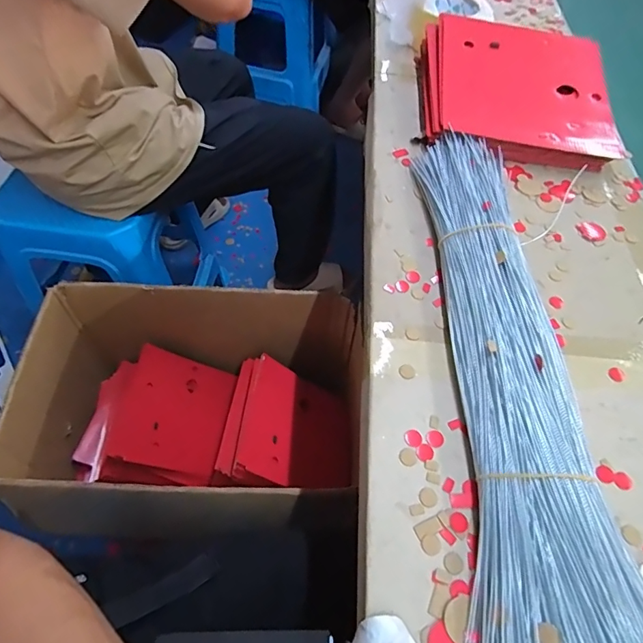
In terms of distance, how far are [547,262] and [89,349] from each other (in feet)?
2.693

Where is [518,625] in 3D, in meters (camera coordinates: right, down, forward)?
(0.124, 0.191, 0.291)

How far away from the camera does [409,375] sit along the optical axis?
1.339 ft

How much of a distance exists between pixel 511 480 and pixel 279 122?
766mm

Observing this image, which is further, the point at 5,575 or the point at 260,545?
the point at 260,545

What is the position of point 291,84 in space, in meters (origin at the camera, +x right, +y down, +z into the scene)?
(-0.107, -0.835, 1.638)

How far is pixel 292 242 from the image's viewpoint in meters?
1.210

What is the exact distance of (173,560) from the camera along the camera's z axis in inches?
18.00

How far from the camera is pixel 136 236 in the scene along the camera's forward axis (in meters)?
0.879

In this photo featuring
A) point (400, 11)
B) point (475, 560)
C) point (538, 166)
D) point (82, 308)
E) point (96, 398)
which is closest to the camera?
point (475, 560)

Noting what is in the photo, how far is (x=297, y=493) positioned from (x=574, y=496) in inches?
15.18

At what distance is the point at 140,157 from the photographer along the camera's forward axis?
0.761m

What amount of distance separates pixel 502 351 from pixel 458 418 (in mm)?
67

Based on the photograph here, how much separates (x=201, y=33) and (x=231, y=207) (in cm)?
95.0

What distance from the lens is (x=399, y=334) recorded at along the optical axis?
0.432 m

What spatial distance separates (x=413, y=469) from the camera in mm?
363

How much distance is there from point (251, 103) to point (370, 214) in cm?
51.4

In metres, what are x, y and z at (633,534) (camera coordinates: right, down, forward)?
(0.235, 0.160, 0.350)

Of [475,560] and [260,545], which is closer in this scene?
[475,560]

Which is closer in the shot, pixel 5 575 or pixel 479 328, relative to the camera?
pixel 5 575

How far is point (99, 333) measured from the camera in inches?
35.48

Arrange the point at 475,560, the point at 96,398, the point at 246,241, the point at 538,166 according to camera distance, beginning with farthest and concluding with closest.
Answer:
1. the point at 246,241
2. the point at 96,398
3. the point at 538,166
4. the point at 475,560

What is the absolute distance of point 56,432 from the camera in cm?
83.9
